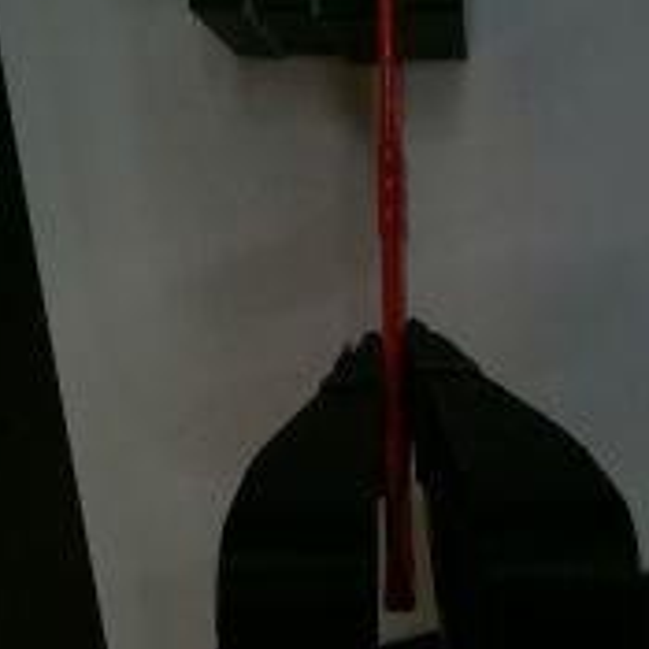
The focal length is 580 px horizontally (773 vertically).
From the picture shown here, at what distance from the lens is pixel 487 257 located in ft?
0.561

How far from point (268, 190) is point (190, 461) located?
2.92 inches

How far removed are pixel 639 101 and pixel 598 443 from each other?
0.074 meters

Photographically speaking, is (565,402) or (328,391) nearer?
(328,391)

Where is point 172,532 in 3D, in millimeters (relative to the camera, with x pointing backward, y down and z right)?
(-206, 54, -52)

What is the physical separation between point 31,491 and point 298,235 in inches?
4.98

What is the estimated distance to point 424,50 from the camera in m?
0.167

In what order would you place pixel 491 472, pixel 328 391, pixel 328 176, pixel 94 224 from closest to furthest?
pixel 491 472 < pixel 328 391 < pixel 328 176 < pixel 94 224

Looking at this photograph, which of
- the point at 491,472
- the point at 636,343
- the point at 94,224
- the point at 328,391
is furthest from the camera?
the point at 94,224

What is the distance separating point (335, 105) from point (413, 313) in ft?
0.182

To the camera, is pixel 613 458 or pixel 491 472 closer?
pixel 491 472

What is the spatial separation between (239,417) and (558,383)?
102mm

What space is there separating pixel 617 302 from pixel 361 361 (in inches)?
3.38

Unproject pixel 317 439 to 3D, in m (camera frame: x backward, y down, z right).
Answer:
(-0.094, 0.014, -0.001)

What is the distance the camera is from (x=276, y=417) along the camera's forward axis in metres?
0.193

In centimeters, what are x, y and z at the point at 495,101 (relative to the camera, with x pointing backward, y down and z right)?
(-16.9, -5.0, 5.1)

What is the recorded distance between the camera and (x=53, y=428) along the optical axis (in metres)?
0.220

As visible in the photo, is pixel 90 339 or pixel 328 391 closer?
pixel 328 391

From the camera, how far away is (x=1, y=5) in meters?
0.223

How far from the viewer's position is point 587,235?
16.2 cm

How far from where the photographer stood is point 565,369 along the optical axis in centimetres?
16.5

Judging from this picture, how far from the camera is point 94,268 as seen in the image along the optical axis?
213mm

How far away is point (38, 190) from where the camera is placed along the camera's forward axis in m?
0.219
